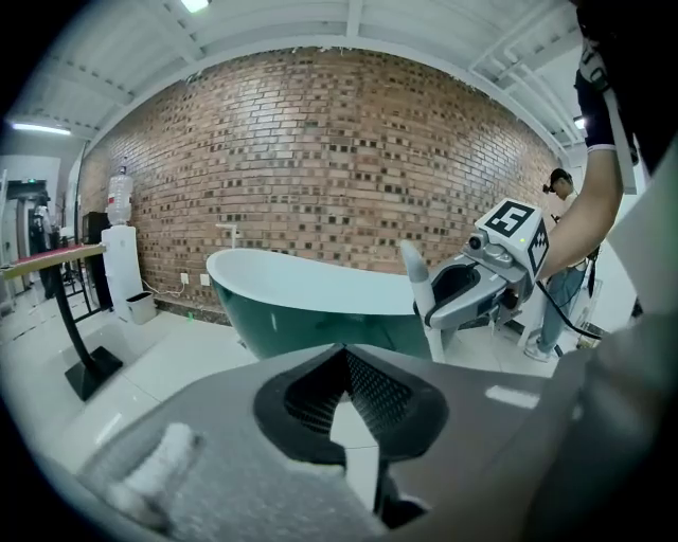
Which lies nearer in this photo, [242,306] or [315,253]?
[242,306]

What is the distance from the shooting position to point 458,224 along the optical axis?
104.5 centimetres

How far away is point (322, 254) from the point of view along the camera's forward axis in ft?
3.466

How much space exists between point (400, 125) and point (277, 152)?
0.874 metres

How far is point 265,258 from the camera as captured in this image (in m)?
0.899

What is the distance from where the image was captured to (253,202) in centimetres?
94.9

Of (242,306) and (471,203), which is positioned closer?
(242,306)

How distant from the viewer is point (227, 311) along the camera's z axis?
0.448 m

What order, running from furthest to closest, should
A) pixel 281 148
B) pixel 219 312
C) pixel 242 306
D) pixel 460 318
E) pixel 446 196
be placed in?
pixel 219 312 > pixel 446 196 > pixel 281 148 > pixel 242 306 > pixel 460 318

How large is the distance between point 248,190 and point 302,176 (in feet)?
1.245

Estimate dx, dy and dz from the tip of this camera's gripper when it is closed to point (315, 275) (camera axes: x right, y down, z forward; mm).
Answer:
(-167, -10, 882)

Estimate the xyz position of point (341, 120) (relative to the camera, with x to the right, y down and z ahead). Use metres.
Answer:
(0.007, -0.995, 0.841)

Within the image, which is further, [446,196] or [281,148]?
[446,196]

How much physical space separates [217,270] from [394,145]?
123.2 centimetres

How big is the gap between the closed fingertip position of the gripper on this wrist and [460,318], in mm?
130

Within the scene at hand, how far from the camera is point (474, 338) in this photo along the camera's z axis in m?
1.126

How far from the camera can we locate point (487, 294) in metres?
0.138

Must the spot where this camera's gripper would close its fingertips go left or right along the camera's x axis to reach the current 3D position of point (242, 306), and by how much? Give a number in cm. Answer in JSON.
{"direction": "left", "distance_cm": 27.9}

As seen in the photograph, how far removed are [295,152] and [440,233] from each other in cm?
115.2

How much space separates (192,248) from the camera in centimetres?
99.1

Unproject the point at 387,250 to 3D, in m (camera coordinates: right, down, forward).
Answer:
(0.320, -0.127, 1.070)

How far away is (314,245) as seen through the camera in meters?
1.039

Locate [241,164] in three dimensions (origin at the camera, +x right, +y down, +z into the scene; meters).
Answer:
(-0.679, -0.713, 0.876)

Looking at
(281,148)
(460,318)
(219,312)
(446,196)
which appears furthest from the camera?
(219,312)

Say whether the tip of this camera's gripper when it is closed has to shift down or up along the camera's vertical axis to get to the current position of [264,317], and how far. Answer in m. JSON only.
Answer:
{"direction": "down", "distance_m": 0.077}

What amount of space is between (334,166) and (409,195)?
534 mm

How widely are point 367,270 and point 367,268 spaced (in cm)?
1.5
